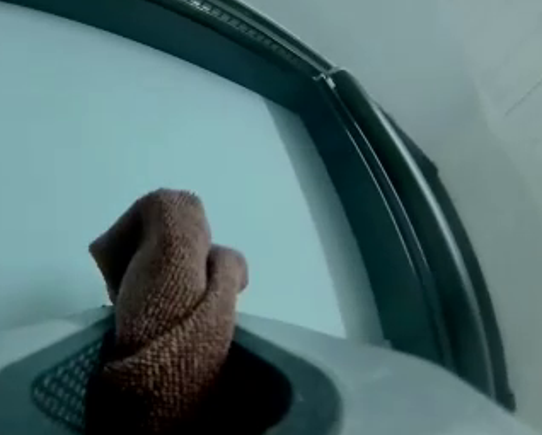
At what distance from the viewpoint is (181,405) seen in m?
0.068

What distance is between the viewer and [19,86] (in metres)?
0.119

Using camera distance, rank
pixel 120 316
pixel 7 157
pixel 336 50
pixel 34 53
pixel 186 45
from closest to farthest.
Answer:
pixel 120 316 < pixel 7 157 < pixel 34 53 < pixel 186 45 < pixel 336 50

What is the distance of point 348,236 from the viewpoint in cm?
38.8

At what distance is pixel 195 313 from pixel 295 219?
0.781 feet

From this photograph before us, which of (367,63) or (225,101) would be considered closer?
(225,101)

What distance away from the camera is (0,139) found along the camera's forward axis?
10.1 centimetres

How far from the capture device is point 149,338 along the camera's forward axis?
7.1 centimetres

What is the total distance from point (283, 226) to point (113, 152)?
0.614 ft

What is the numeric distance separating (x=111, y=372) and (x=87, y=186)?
13.0cm

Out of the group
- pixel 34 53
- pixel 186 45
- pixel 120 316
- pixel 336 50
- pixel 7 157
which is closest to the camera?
pixel 120 316

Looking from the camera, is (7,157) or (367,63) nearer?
(7,157)

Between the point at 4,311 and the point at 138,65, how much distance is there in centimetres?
27.5

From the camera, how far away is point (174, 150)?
0.715 ft

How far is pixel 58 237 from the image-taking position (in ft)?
0.383

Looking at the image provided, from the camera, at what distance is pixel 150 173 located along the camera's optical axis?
188 millimetres

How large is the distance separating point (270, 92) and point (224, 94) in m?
0.112

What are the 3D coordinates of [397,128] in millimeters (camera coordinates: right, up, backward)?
(399, 250, -786)

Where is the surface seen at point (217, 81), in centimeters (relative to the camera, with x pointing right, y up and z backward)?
(-6.7, 19.5, -33.5)

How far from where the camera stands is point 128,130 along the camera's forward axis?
188 mm

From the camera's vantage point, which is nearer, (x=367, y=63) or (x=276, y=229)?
(x=276, y=229)

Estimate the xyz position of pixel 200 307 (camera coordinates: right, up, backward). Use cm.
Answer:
(-2.1, -2.9, -7.9)

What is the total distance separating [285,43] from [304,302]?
349 millimetres
